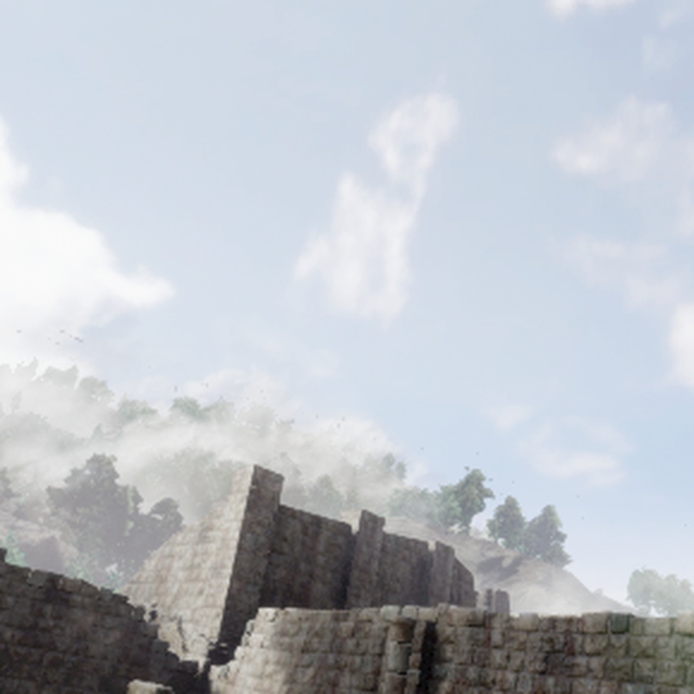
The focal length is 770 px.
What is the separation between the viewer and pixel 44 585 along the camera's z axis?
71.9 ft

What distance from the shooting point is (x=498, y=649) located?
598 inches

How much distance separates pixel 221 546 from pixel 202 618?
2.48 metres

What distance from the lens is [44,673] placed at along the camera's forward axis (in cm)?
2126

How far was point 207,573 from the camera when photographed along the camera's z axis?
2686 cm

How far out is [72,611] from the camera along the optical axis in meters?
22.2

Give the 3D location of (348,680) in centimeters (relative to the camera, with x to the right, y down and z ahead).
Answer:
(7, 864, 1835)

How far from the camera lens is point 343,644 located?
62.6 feet

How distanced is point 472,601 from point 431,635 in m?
17.0

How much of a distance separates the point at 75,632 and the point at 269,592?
21.8 feet

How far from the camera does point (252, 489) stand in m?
26.5

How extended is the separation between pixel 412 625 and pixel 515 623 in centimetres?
269

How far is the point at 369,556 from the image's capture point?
28926mm

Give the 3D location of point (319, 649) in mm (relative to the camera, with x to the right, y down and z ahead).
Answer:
(-682, 8362, 19710)

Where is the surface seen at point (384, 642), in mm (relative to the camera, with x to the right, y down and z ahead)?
(960, 7481, 17932)

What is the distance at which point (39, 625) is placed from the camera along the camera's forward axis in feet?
70.7
